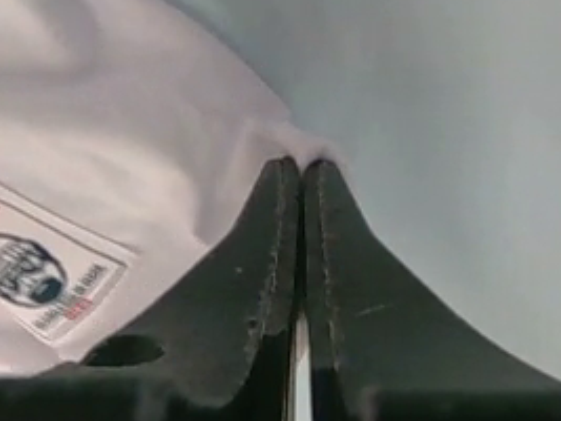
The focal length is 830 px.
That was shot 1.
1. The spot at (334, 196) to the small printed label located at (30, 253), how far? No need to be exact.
8 centimetres.
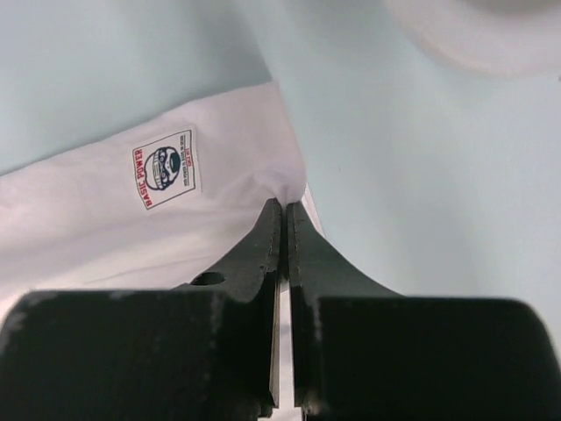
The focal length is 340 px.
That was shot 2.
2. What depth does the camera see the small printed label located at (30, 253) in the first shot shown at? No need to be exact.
17 centimetres.
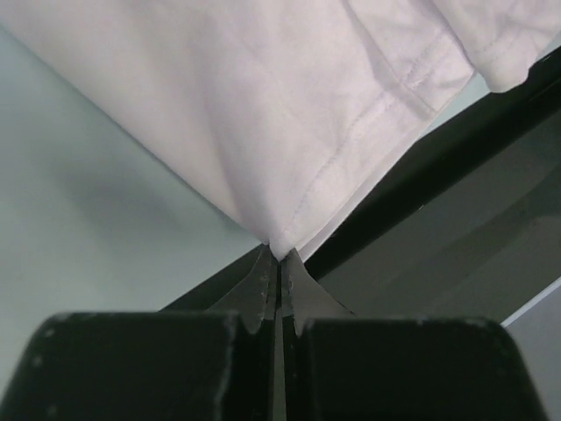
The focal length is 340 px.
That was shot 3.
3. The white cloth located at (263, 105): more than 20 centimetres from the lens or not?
No.
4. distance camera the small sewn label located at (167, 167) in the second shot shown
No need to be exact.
19 centimetres.
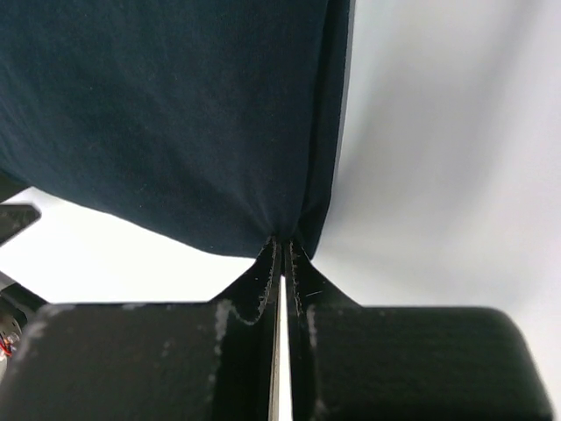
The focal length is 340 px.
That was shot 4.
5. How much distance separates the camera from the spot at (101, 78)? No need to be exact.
19 centimetres.
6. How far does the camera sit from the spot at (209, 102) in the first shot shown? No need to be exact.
16 centimetres.
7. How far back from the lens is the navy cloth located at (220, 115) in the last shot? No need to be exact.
16 centimetres.
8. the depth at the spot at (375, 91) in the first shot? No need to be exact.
15 centimetres.
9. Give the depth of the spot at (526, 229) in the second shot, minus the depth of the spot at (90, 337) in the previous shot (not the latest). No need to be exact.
17 centimetres.
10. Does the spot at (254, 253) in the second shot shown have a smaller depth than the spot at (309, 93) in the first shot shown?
Yes.
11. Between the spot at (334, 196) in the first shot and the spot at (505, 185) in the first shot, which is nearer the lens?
The spot at (334, 196) in the first shot.
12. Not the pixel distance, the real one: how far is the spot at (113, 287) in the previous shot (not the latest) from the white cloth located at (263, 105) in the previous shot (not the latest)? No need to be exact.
10 centimetres.
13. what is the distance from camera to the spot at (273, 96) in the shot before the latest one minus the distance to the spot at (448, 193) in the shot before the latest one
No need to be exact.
-5 centimetres.
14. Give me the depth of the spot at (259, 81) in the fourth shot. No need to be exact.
15 centimetres.
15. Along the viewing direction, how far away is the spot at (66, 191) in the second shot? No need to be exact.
20 centimetres.
